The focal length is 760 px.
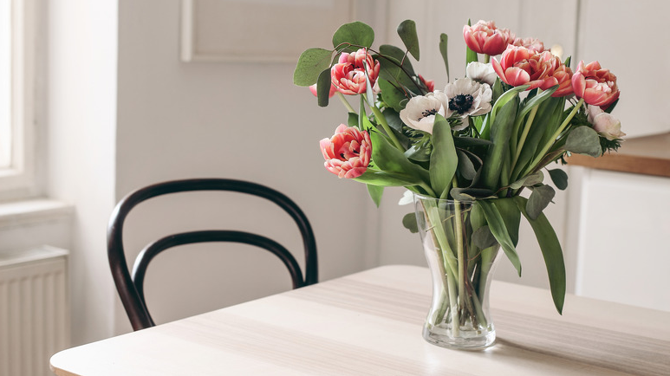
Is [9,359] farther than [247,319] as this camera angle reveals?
Yes

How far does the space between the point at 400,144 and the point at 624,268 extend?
111cm

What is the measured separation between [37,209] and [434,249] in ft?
4.52

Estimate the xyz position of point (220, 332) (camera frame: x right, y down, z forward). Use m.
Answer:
(-0.16, 0.20, 1.08)

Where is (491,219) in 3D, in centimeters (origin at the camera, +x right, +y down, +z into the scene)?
(19, 4, 94)

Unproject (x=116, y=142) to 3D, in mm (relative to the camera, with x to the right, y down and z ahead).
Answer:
(-583, -121, 2035)

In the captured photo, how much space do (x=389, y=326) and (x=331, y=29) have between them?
5.52 ft

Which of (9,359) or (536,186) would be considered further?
(9,359)

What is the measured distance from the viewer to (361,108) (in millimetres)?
1015

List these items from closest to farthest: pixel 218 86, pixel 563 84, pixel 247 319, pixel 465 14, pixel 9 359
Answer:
pixel 563 84 < pixel 247 319 < pixel 9 359 < pixel 218 86 < pixel 465 14

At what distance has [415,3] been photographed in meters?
2.84

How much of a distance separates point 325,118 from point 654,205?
3.99ft

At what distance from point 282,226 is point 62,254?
31.8 inches

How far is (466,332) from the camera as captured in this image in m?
1.03

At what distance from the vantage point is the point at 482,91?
3.08ft

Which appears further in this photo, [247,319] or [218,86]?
[218,86]

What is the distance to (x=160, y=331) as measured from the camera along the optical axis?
42.5 inches

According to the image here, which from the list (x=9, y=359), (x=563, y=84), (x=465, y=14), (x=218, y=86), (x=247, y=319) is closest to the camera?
(x=563, y=84)

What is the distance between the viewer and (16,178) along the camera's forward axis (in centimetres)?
211

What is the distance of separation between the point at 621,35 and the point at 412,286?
4.35ft

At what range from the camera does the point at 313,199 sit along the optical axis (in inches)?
107

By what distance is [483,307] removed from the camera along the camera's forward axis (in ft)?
3.39

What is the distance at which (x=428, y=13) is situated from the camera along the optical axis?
111 inches
